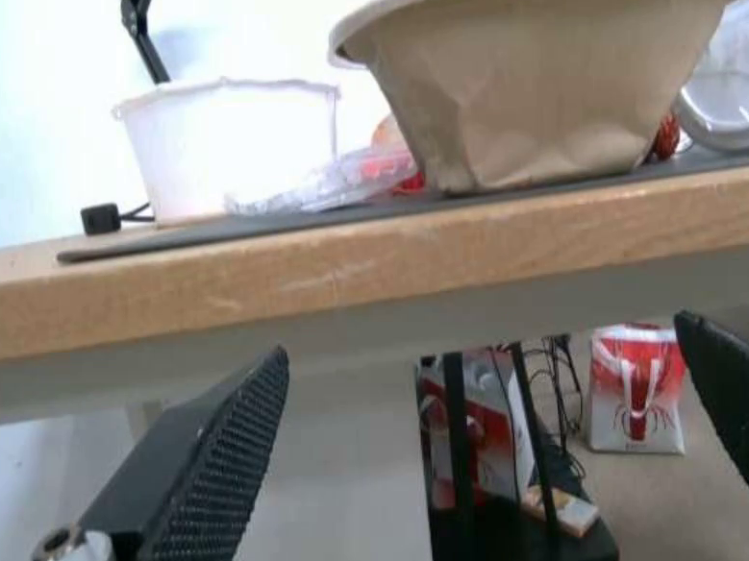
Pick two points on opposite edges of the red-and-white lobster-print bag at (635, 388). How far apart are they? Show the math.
Actual span ≈ 26.7 cm
Opposite edges: (590, 388), (680, 389)
Apparent span = √((680 - 590)² + (389 - 388)²) = 90 px
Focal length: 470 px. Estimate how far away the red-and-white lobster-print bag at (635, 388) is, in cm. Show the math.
Distance from the camera = focal length · actual span / apparent span = 470 · 26.7 / 90 = 139.4 cm
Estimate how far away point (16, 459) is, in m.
0.831
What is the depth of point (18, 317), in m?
0.158
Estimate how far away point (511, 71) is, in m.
0.190
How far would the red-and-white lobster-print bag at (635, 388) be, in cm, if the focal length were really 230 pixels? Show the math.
Distance from the camera = focal length · actual span / apparent span = 230 · 26.7 / 90 = 68.2 cm
